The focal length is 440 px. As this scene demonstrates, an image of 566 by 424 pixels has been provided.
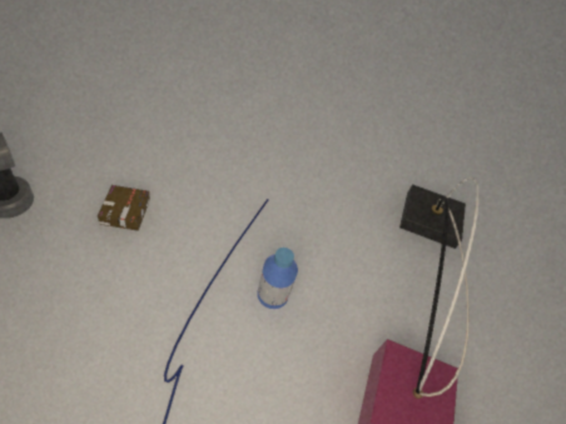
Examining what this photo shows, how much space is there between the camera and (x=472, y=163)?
3.579 ft

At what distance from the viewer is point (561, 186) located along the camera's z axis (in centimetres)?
108.8

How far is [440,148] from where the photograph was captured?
3.632 feet

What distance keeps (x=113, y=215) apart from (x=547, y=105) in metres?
1.241

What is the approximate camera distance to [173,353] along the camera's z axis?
69.4 centimetres

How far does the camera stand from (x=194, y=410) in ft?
2.147

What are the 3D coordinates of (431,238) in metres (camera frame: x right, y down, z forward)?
(0.304, 0.052, 0.916)

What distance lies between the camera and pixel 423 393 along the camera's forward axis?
641 mm

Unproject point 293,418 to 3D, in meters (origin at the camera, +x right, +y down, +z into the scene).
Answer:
(0.015, 0.307, 0.671)

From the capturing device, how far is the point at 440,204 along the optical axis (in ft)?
2.913

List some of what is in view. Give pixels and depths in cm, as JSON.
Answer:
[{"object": "box", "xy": [124, 208], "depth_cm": 81.3}, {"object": "bottle", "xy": [277, 279], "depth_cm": 69.7}]

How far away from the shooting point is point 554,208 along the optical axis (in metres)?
1.038

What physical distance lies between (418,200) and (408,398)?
1.401ft
